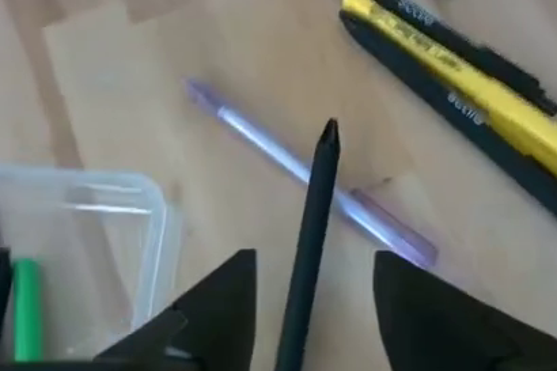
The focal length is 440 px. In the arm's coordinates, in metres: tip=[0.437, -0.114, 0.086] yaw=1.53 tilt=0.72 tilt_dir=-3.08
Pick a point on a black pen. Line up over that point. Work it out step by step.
Black pen: at (304, 269)
Going straight down, the gripper lands at: (317, 301)
Gap right in the image ≈ -0.004 m
Gap up in the image ≈ 0.012 m
Image right, in the arm's axes = (cos(yaw), sin(yaw)) = (cos(1.53), sin(1.53)) = (0.041, 0.999)
Image up, in the arm's axes = (-sin(yaw), cos(yaw)) = (-0.999, 0.041)
Move = gap right * image right + gap up * image up = -0.004 * (0.041, 0.999) + 0.012 * (-0.999, 0.041) = (-0.012, -0.004) m
Target = tip + move = (0.437, -0.114) + (-0.012, -0.004) = (0.425, -0.118) m
Length of the move = sqrt((-0.012)^2 + (-0.004)^2) = 0.013 m
Lined up to begin with (within 0.02 m)? 0.013 < 0.02, so yes
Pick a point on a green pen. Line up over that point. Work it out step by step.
Green pen: at (27, 309)
Going straight down, the gripper lands at: (317, 301)
Gap right in the image ≈ -0.117 m
Gap up in the image ≈ -0.003 m
Image right, in the arm's axes = (cos(yaw), sin(yaw)) = (cos(1.53), sin(1.53)) = (0.041, 0.999)
Image up, in the arm's axes = (-sin(yaw), cos(yaw)) = (-0.999, 0.041)
Move = gap right * image right + gap up * image up = -0.117 * (0.041, 0.999) + (-0.003) * (-0.999, 0.041) = (-0.002, -0.117) m
Target = tip + move = (0.437, -0.114) + (-0.002, -0.117) = (0.435, -0.231) m
Length of the move = sqrt((-0.002)^2 + (-0.117)^2) = 0.117 m
Lined up to begin with (within 0.02 m)? 0.117 >= 0.02, so no
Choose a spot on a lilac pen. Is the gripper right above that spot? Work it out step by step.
Lilac pen: at (269, 146)
Going straight down, the gripper lands at: (317, 301)
Gap right in the image ≈ -0.019 m
Gap up in the image ≈ 0.068 m
Image right, in the arm's axes = (cos(yaw), sin(yaw)) = (cos(1.53), sin(1.53)) = (0.041, 0.999)
Image up, in the arm's axes = (-sin(yaw), cos(yaw)) = (-0.999, 0.041)
Move = gap right * image right + gap up * image up = -0.019 * (0.041, 0.999) + 0.068 * (-0.999, 0.041) = (-0.069, -0.016) m
Target = tip + move = (0.437, -0.114) + (-0.069, -0.016) = (0.368, -0.130) m
Length of the move = sqrt((-0.069)^2 + (-0.016)^2) = 0.071 m
Lined up (within 0.02 m)? 0.071 >= 0.02, so no
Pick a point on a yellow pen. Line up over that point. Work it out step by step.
Yellow pen: at (476, 86)
Going straight down, the gripper lands at: (317, 301)
Gap right in the image ≈ 0.070 m
Gap up in the image ≈ 0.087 m
Image right, in the arm's axes = (cos(yaw), sin(yaw)) = (cos(1.53), sin(1.53)) = (0.041, 0.999)
Image up, in the arm's axes = (-sin(yaw), cos(yaw)) = (-0.999, 0.041)
Move = gap right * image right + gap up * image up = 0.070 * (0.041, 0.999) + 0.087 * (-0.999, 0.041) = (-0.084, 0.073) m
Target = tip + move = (0.437, -0.114) + (-0.084, 0.073) = (0.353, -0.041) m
Length of the move = sqrt((-0.084)^2 + 0.073^2) = 0.111 m
Lined up to begin with (within 0.02 m)? 0.111 >= 0.02, so no
